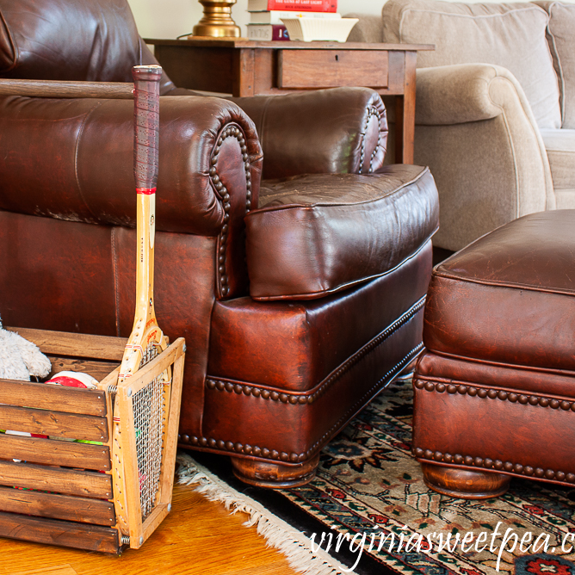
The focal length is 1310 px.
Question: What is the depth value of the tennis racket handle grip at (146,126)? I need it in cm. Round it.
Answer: Approx. 205 cm.

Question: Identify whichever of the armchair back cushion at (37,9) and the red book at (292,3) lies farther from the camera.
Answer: The red book.

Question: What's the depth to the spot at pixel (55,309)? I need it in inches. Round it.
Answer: Approx. 95 in.

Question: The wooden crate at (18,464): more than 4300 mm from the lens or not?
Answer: No.

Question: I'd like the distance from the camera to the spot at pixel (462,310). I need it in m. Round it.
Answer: Approx. 2.20 m.

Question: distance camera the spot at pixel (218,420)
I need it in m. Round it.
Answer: Approx. 2.29 m.

